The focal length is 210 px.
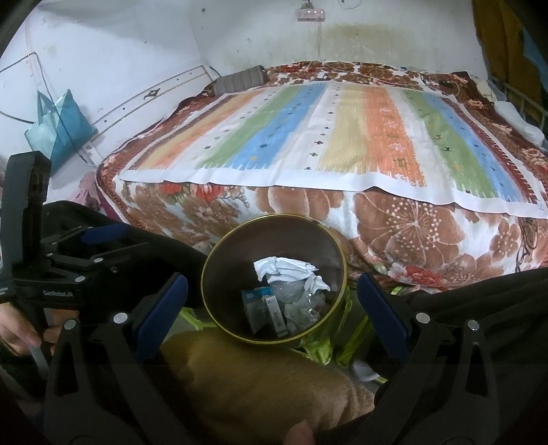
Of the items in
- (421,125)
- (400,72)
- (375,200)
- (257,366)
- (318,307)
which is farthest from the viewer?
(400,72)

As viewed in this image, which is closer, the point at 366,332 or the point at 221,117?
the point at 366,332

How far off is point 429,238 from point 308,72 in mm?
1262

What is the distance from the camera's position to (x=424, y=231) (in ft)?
0.944

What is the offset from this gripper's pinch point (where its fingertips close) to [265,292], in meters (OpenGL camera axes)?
(-0.015, -0.139, -0.335)

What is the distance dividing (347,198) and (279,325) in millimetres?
311

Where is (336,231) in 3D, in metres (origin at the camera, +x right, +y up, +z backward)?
(0.119, -0.026, -0.373)

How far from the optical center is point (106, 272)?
0.105 meters

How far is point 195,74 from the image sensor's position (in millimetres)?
1325

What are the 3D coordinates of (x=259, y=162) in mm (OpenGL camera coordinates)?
(-27, 123, -463)

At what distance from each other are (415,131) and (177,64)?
64.18 inches

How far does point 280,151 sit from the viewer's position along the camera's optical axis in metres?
0.471

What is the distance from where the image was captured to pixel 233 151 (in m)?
0.535

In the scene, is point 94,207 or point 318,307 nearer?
point 318,307

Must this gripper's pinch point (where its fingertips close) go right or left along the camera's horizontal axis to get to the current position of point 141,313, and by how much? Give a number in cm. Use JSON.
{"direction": "left", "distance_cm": 5.5}

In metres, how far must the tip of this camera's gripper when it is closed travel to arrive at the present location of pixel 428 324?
0.094

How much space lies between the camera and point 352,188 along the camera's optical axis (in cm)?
34.7

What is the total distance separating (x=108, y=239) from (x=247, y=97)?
105.3 centimetres

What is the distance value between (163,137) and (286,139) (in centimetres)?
63.5

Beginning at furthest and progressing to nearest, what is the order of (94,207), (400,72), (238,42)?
(238,42) > (400,72) > (94,207)

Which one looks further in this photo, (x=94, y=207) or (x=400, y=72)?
(x=400, y=72)

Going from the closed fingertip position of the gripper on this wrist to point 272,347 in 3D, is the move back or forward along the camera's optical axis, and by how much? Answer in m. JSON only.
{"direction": "forward", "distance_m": 0.138}

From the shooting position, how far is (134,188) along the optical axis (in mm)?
619

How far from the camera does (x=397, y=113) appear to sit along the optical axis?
54.9 cm

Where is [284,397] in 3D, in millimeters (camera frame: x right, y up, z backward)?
(16, -229, -193)

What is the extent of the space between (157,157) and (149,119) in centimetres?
69.8

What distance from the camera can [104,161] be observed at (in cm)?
76.7
